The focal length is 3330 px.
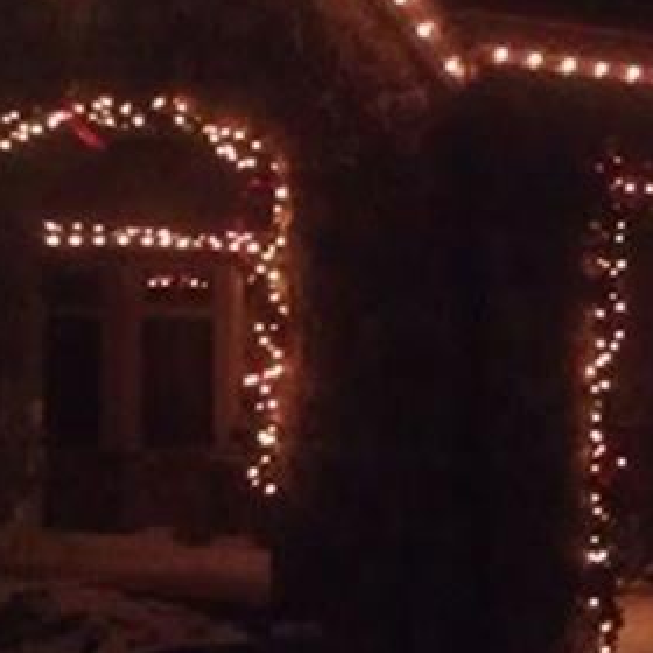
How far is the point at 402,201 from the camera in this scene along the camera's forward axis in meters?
18.3

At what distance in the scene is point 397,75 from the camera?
59.8 ft

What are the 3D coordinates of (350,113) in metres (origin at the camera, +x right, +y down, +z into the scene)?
(0.14, -1.19, 18.57)

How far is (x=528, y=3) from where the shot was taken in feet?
58.6

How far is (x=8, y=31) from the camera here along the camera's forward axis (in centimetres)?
2100

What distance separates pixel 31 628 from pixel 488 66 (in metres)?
4.19

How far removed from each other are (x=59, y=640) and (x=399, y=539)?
2.03m

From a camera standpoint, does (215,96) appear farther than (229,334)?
No

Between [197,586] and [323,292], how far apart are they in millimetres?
4319

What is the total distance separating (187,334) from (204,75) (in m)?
8.55

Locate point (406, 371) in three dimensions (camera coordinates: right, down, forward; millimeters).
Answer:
(443, 250, 18336)

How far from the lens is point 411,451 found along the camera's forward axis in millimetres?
18299

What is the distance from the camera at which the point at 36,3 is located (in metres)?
20.8

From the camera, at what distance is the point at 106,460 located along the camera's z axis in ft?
90.7

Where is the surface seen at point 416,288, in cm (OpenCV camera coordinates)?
(49, -21, 1823)

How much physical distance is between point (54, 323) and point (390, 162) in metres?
9.73

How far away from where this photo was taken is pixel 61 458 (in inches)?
1094

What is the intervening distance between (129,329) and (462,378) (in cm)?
977

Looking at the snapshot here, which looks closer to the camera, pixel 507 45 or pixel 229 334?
pixel 507 45

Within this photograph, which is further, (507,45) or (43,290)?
(43,290)

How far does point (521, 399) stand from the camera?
18.0 meters
